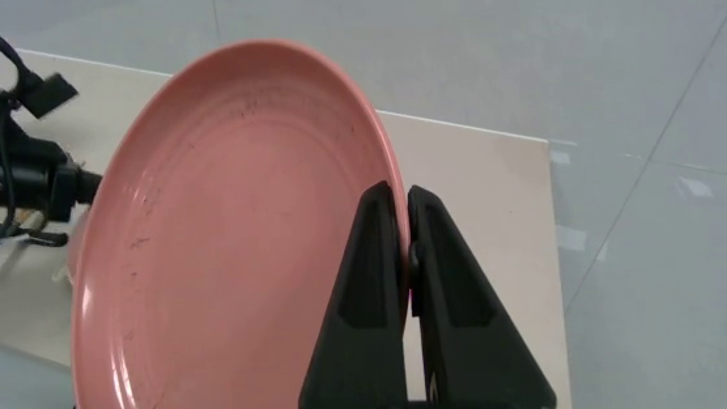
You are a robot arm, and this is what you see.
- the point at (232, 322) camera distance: 15.6 cm
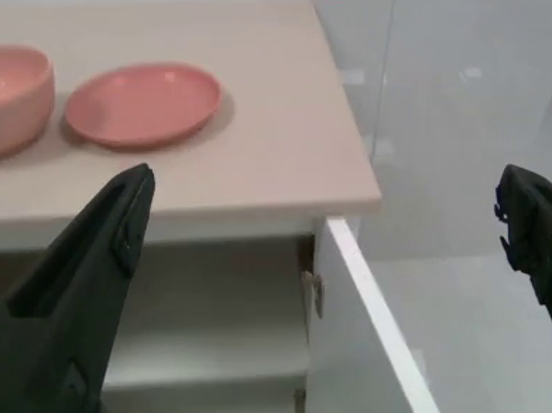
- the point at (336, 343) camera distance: 46.5 cm
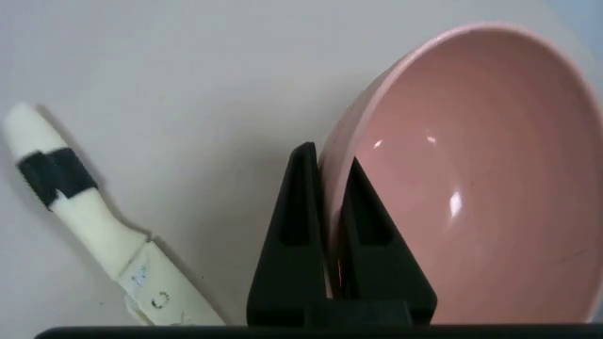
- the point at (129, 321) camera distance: 15.5 cm
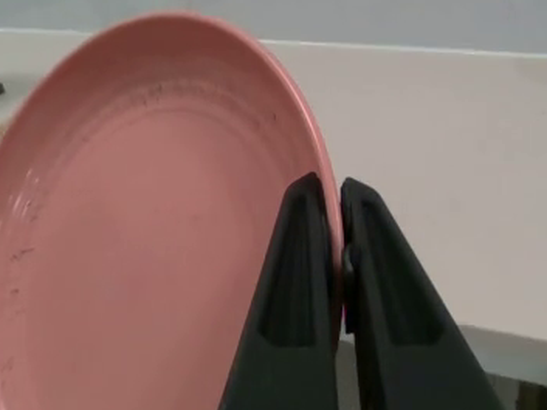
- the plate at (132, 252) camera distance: 16.1 cm
